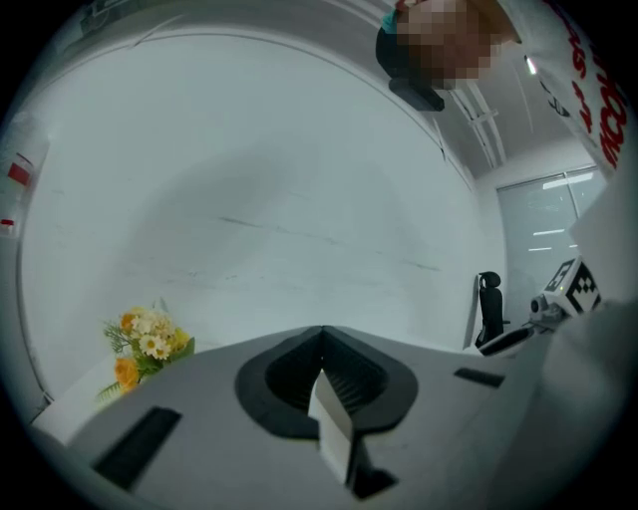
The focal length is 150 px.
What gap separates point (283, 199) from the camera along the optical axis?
13.81 inches

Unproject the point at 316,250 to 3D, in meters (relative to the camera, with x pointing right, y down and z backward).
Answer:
(-0.008, -0.011, -0.382)

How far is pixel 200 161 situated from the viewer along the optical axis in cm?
26.7

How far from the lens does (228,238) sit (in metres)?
0.297

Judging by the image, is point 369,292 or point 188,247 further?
point 369,292

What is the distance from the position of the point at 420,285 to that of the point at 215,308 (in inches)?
28.60

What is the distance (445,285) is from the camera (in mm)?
702

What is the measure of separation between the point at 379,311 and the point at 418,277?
26.0 cm

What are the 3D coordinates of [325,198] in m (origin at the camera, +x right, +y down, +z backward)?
(0.016, -0.155, -0.399)

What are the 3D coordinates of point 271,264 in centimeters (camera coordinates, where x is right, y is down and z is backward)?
(-11.0, 2.2, -33.5)

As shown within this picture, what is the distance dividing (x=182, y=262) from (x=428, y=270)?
87.4 cm

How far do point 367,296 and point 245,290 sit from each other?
0.345m

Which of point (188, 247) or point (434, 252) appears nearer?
point (188, 247)

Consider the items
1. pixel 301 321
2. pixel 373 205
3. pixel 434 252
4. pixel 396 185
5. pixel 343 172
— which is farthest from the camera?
pixel 434 252

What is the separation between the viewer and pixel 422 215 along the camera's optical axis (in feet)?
2.008

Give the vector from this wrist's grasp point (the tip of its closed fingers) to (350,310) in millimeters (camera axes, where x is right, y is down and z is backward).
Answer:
(82, 109, -310)

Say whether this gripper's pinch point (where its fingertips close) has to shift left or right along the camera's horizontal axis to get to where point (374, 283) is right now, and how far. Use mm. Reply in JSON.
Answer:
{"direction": "right", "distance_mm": 167}

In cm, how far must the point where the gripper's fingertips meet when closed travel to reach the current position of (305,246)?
27.4

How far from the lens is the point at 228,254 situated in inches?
11.65

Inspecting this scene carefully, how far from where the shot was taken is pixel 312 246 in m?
0.377

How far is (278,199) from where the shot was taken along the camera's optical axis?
34.5 centimetres

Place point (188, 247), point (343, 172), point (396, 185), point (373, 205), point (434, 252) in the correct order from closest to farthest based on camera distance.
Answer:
point (188, 247)
point (343, 172)
point (373, 205)
point (396, 185)
point (434, 252)

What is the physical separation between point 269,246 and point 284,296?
122mm

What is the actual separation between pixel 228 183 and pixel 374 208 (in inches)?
16.95

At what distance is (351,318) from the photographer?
420 mm

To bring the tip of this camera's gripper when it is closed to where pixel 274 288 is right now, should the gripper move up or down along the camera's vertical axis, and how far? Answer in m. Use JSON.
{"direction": "down", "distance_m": 0.024}
